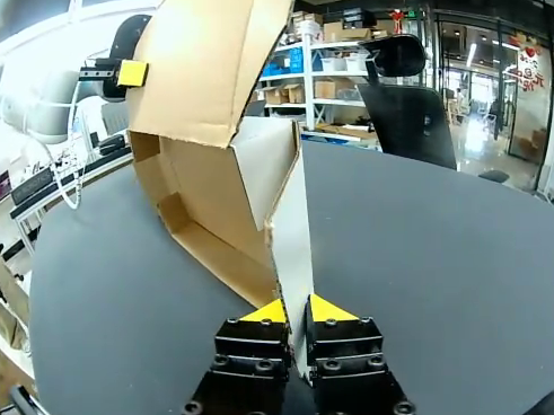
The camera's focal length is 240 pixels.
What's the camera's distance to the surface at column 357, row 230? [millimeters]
253 millimeters

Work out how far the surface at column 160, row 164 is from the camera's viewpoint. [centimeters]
26.5 centimeters

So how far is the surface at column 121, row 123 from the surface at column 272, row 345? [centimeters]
312.7 centimeters

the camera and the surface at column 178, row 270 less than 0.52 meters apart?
Yes

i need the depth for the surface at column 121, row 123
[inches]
90.8 inches

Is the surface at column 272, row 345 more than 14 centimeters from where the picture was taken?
No

